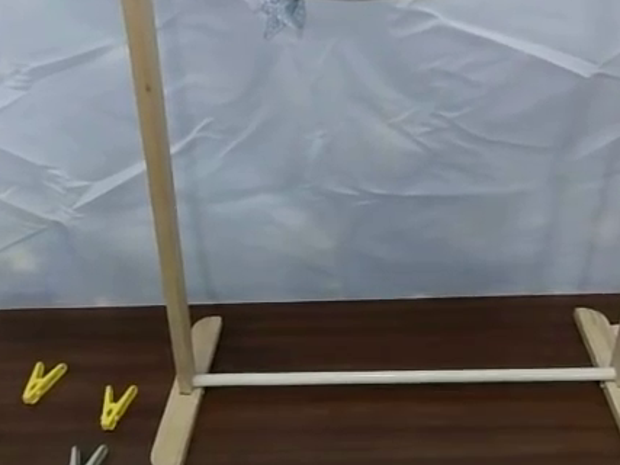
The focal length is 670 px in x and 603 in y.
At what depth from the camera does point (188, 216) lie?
0.67 m

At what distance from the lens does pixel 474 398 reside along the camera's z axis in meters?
0.64

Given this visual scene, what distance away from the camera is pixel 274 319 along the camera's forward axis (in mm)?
785

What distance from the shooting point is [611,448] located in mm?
587

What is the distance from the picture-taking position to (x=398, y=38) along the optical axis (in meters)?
0.52

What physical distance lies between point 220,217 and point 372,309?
235 mm

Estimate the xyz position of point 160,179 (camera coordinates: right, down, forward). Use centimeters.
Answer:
(-11.3, -4.4, 52.1)

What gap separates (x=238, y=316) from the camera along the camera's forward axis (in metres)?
0.80

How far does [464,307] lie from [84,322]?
1.564 ft

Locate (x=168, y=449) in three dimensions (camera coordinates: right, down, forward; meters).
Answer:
(-0.129, 0.219, 0.609)

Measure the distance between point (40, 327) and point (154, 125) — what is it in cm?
47.0

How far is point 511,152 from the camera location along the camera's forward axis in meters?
0.61

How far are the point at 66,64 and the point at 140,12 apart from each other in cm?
18.1

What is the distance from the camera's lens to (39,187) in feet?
2.19

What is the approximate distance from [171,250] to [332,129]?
0.589 ft

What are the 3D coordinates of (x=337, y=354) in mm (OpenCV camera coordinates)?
(29, 144, 708)

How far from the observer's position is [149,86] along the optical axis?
47.0cm
